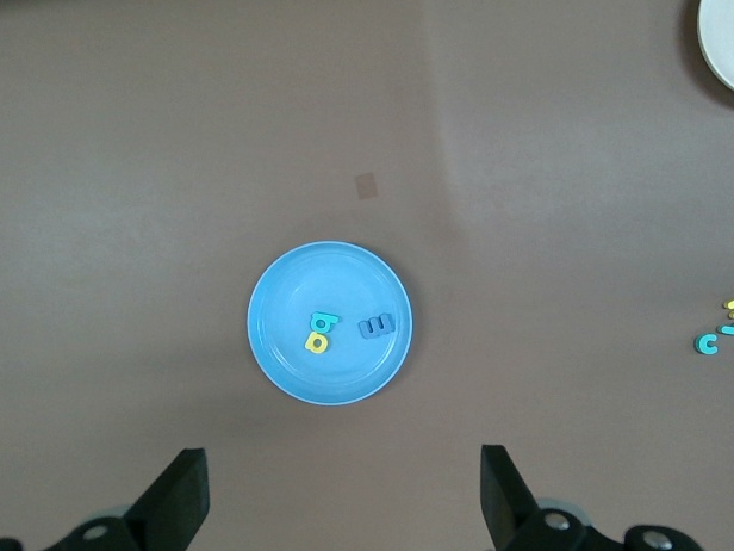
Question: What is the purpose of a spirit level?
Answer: A spirit level is used to check whether a surface is perfectly horizontal or vertical.

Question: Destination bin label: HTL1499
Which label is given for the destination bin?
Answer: The destination bin label is HTL1499.

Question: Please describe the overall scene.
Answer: A blue plate holding three colourful letter-shaped pieces rests on a plain greyish-brown surface. More small coloured pieces lie at the right edge, and part of a white round object is visible in the upper right corner. Two dark gripper fingers extend into view from the bottom.

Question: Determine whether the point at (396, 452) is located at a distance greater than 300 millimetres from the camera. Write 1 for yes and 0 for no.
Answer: 1

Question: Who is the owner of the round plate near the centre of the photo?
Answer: The photo does not show who owns the plate, so I cannot tell.

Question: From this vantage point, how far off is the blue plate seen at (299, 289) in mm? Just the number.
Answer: 569

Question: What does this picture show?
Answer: The picture shows a greyish-brown surface with a blue plate of colourful letter-shaped pieces, a few more small pieces at the right edge, and dark gripper fingers at the bottom.

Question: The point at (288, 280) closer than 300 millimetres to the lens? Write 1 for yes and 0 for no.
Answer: 0

